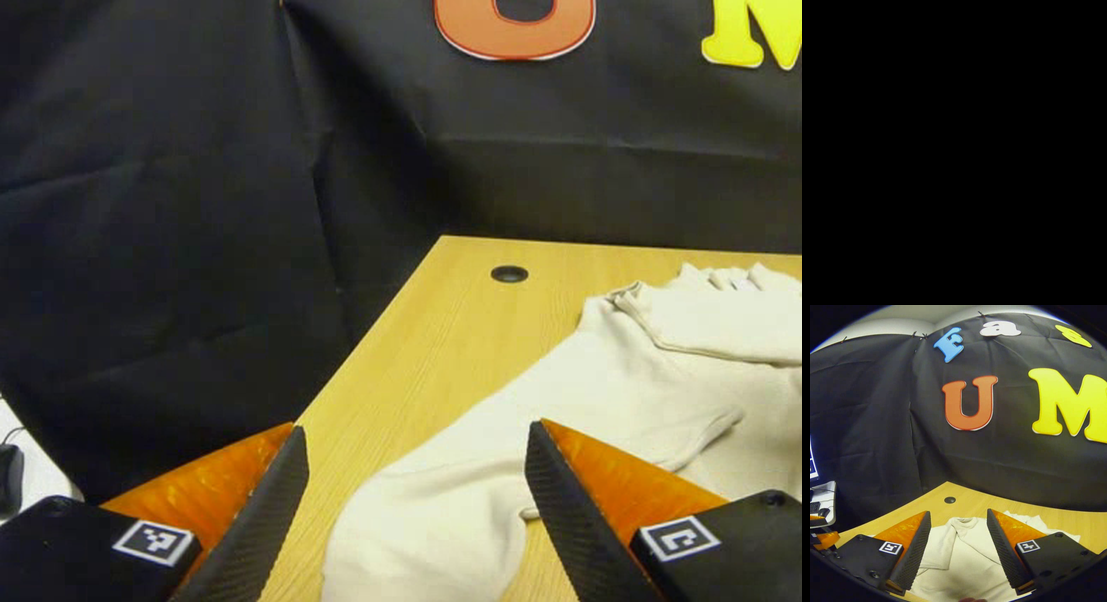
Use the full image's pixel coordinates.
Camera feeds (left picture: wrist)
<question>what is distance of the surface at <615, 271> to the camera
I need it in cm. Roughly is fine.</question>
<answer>The camera is 61 cm from the surface at <615, 271>.</answer>
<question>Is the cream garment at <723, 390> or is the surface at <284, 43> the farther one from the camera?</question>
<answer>the surface at <284, 43></answer>
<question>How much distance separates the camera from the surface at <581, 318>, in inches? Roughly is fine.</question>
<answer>The surface at <581, 318> sits about 18 in away.</answer>
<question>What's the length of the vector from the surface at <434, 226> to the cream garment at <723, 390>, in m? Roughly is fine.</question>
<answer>Approximately 0.62 m.</answer>
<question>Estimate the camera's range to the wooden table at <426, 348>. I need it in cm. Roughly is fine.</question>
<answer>I'd estimate 47 cm.</answer>
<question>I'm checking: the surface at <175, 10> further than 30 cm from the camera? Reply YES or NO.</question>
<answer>YES</answer>
